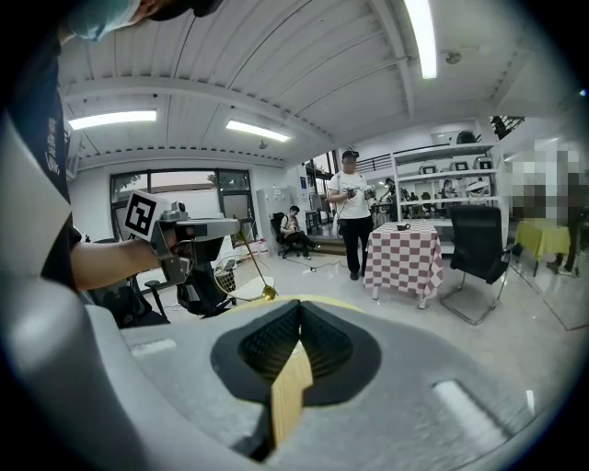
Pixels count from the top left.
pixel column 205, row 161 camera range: 298.2 centimetres
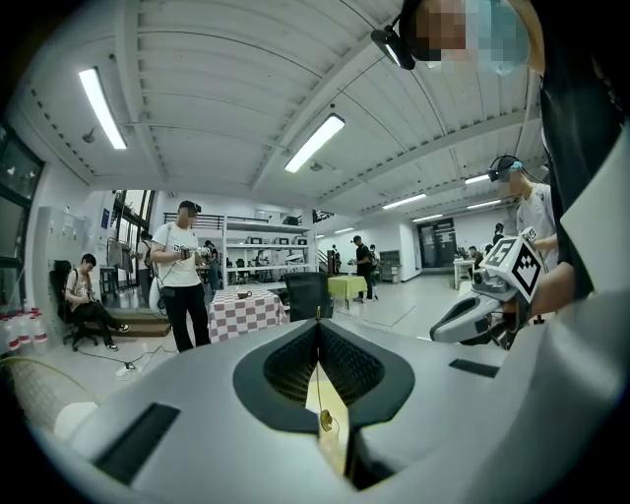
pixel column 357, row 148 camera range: 230.1 centimetres
